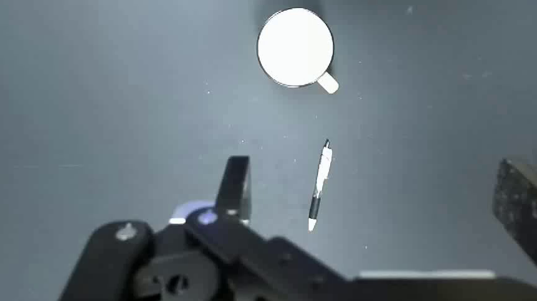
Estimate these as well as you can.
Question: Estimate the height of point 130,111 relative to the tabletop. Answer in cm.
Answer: 0.0

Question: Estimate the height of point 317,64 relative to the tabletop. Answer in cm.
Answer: 4.8

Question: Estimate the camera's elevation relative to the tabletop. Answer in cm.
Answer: 64.6

